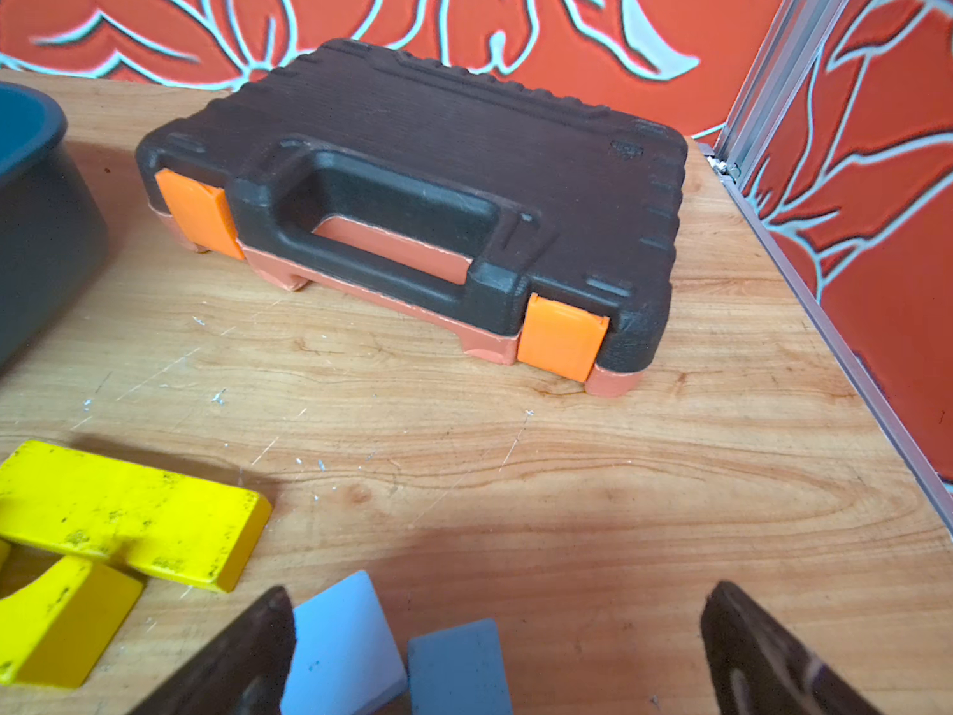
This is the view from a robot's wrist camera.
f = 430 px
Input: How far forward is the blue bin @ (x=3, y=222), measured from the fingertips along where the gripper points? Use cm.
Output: About 10.4 cm.
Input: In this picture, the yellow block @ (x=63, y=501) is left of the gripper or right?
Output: Left.
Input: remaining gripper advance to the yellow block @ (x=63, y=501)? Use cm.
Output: About 4.9 cm.
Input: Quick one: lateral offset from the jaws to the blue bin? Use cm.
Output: Left by 19.2 cm.
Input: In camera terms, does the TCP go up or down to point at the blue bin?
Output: Up.
